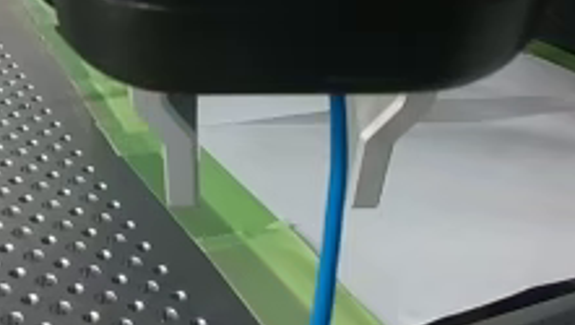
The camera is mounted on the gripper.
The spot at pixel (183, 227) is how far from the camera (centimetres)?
38.9
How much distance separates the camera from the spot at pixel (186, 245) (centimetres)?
37.5
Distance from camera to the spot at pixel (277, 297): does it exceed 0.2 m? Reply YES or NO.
YES
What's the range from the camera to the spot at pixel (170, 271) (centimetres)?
35.5
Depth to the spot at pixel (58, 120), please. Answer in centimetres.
47.5
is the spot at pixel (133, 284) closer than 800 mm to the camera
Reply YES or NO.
YES
